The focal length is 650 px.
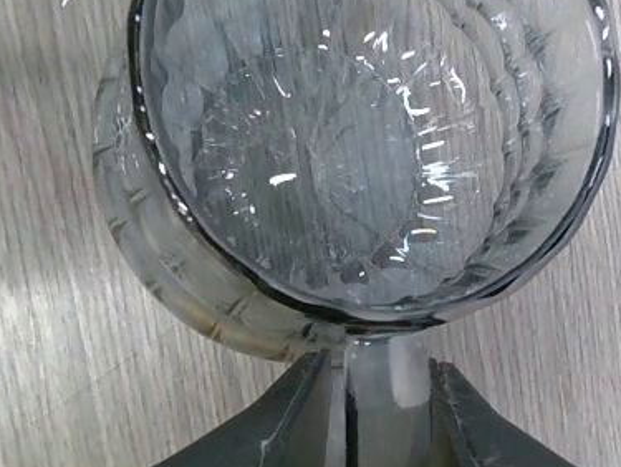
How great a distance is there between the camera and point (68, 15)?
18.4 centimetres

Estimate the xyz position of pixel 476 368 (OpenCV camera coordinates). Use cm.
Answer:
(5.2, 4.2, 19.8)

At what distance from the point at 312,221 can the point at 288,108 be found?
3.2 centimetres

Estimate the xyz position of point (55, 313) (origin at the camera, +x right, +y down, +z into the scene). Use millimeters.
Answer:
(-68, 22, 181)

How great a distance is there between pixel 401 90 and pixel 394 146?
17mm

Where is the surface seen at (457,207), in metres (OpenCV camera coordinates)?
(0.043, -0.007, 0.188)

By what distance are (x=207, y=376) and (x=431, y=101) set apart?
0.102 meters

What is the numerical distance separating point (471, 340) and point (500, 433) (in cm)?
10.7

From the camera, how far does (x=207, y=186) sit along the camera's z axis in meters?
0.182

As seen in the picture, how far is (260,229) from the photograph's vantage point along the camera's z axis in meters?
0.184

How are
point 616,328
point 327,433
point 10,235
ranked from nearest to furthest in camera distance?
point 327,433
point 10,235
point 616,328

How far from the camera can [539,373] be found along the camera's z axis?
7.90 inches

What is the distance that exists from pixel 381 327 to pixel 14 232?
11.1 centimetres

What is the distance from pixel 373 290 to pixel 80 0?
109 millimetres

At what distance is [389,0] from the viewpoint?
187 mm

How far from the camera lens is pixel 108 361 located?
0.182 meters

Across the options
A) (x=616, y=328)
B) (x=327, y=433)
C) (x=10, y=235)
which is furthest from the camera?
(x=616, y=328)

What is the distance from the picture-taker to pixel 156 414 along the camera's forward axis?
0.183m

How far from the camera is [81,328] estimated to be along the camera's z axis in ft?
0.595

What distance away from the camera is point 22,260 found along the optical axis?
0.180m

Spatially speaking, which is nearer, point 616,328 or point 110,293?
point 110,293

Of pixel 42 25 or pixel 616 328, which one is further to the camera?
pixel 616 328
